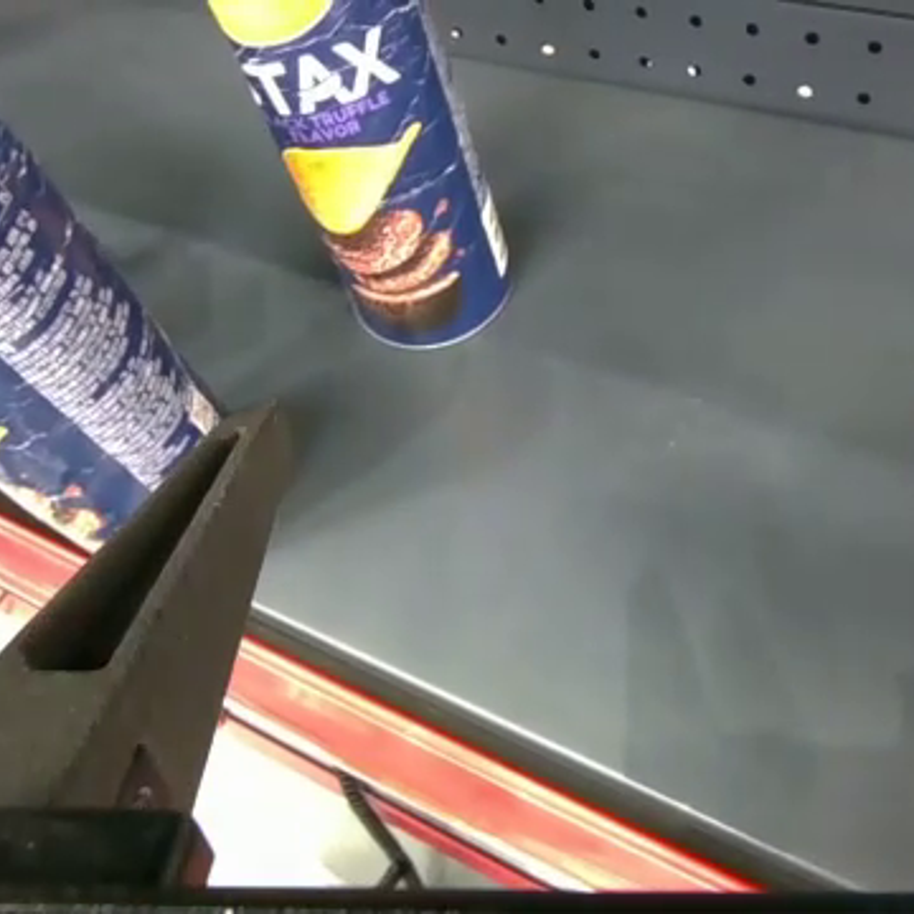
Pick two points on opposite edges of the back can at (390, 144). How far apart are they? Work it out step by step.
Physical size ≈ 5.6 cm
Edges: (299, 188), (459, 112)
Size in the image = √((459 − 299)² + (188 − 112)²) = 177 px
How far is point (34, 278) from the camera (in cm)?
17.7
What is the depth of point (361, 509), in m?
0.291
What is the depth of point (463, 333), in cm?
32.5
